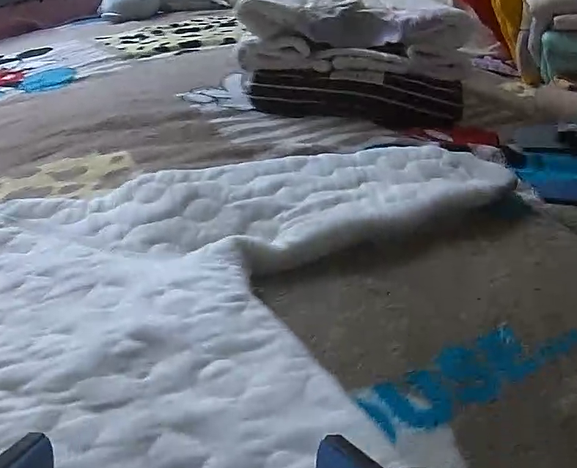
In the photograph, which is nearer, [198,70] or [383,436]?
[383,436]

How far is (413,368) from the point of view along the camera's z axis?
22.1 cm

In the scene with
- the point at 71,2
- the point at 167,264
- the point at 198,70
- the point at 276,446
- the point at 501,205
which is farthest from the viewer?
the point at 71,2

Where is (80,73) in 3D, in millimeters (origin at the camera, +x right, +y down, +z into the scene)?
(-246, -205, 625)

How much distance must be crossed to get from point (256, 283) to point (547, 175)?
254 mm

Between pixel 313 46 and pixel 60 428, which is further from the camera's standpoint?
pixel 313 46

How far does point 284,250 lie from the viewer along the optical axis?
277 millimetres

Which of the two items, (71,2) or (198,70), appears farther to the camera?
(71,2)

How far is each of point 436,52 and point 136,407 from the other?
40.1 centimetres

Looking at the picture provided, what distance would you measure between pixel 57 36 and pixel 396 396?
37.72 inches

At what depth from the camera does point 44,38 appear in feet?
3.008

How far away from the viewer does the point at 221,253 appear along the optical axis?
0.865ft

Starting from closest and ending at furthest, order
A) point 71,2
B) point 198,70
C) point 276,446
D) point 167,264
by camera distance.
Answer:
point 276,446 → point 167,264 → point 198,70 → point 71,2

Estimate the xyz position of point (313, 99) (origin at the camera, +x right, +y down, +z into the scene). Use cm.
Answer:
(2.4, -11.7, 47.2)

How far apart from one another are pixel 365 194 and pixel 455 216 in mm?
58

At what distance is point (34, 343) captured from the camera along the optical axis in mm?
206

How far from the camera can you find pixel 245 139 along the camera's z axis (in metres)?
0.427

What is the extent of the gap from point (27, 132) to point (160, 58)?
254 millimetres

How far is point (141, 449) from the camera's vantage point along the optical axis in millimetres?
168

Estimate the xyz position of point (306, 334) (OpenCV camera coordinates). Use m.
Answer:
(0.008, 0.043, 0.237)

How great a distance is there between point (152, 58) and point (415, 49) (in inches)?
14.08

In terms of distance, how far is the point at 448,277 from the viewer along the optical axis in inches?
10.80

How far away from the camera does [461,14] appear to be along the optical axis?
1.462 ft
